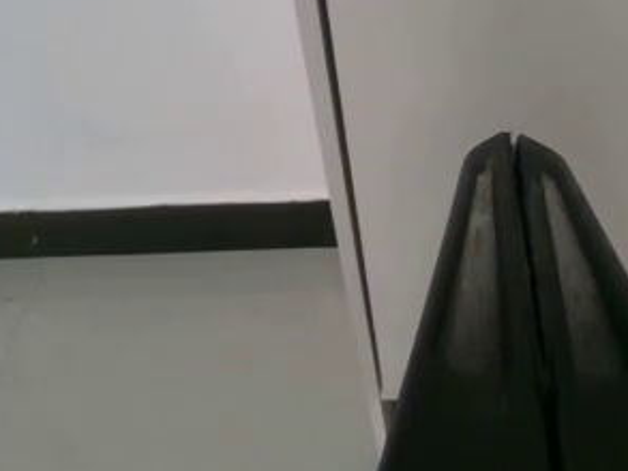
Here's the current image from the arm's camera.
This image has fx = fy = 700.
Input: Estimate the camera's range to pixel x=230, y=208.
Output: roughly 28.6 inches
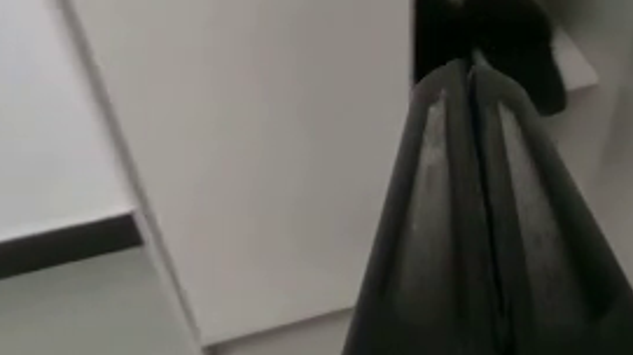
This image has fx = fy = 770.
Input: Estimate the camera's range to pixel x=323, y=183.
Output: roughly 26.7 inches
